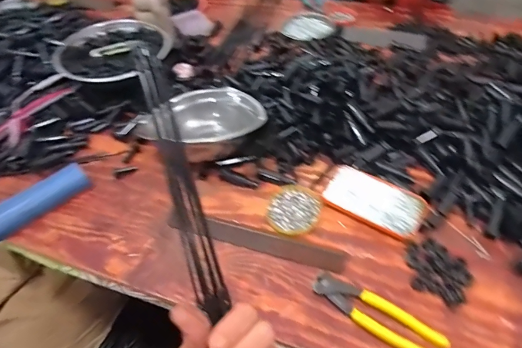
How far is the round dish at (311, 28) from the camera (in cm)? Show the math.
Opposite edges: (280, 32), (335, 24)
Physical size ≈ 14.5 cm
Size in pixels = sqrt((335 - 280)^2 + (32 - 24)^2) = 56 px
Focal length ≈ 380 px
Depth = focal length * physical size / size in pixels = 380 * 14.5 / 56 = 98.4 cm
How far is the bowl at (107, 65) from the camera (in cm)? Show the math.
Opposite edges: (51, 62), (173, 41)
Physical size ≈ 26.1 cm
Size in pixels = sqrt((173 - 51)^2 + (62 - 41)^2) = 124 px
Depth = focal length * physical size / size in pixels = 380 * 26.1 / 124 = 80.0 cm
